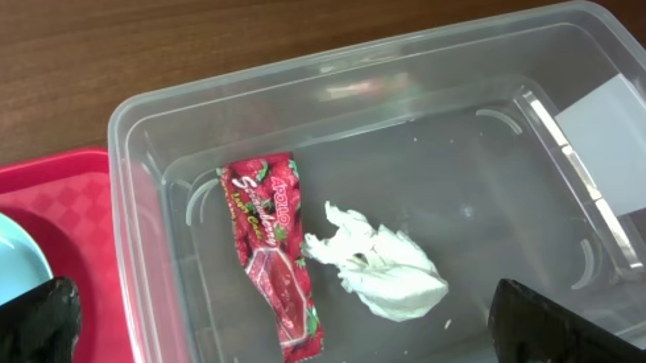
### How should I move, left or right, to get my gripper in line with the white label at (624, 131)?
right

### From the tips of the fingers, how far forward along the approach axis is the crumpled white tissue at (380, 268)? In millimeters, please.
136 millimeters

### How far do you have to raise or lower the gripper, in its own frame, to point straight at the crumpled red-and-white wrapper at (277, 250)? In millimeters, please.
110 millimeters down

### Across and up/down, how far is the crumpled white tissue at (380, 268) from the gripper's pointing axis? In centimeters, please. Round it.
6 centimeters to the right and 11 centimeters down

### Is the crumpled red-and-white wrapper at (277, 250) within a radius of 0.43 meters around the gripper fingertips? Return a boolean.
true

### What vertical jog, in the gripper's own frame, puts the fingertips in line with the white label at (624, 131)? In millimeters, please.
38 millimeters down

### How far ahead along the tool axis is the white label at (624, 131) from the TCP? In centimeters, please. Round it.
18 centimeters

